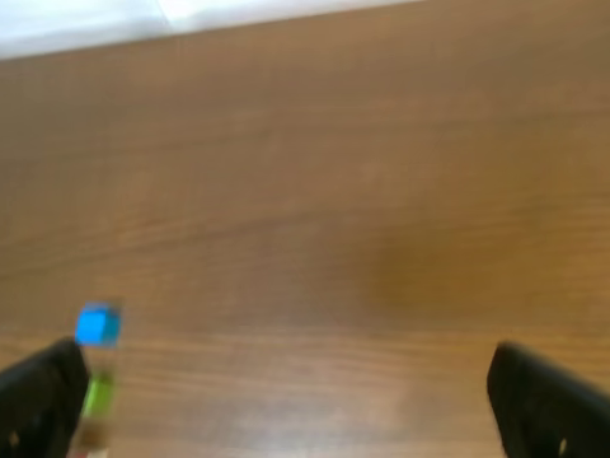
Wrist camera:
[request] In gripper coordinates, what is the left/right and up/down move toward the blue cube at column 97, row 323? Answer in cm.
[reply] left 17.4 cm and down 17.4 cm
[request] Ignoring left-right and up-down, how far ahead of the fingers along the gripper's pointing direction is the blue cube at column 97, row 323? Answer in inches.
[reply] around 8.4 in
